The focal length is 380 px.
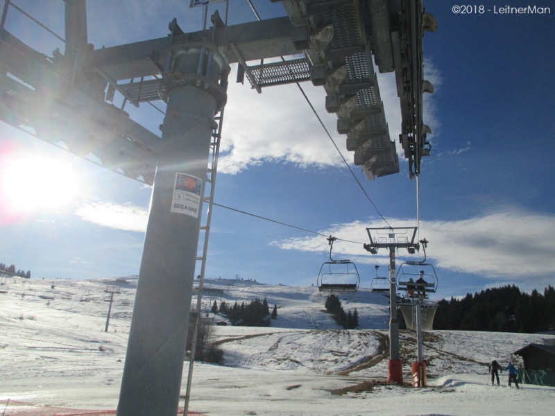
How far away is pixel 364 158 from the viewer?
7.00 meters

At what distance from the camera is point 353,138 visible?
20.7ft

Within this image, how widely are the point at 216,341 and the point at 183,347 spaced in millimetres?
55749

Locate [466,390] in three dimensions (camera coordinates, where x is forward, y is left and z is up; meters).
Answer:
(19.50, -9.69, -9.34)

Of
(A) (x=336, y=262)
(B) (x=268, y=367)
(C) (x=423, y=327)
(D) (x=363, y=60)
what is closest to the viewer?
(D) (x=363, y=60)

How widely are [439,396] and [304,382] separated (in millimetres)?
9580

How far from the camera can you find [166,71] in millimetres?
4930

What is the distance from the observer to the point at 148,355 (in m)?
3.96

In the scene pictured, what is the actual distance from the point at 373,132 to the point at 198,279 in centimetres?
382

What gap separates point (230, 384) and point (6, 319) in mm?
37950

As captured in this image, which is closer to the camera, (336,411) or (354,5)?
(354,5)

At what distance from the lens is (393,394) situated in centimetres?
1812

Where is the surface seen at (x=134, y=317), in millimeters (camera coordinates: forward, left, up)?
(4105, 1539, -1187)

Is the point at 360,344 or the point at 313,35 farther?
the point at 360,344

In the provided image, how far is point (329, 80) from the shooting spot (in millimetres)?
4852

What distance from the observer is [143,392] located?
3.89 metres

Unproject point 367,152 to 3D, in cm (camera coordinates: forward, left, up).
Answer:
(705, -166, 102)

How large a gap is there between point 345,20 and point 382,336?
63.2 meters

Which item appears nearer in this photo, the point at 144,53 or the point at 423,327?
the point at 144,53

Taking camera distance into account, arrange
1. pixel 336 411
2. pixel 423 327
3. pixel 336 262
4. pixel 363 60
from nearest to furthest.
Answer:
pixel 363 60 < pixel 336 411 < pixel 336 262 < pixel 423 327

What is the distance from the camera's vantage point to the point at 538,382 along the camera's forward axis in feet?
99.7

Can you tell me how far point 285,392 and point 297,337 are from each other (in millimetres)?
42890
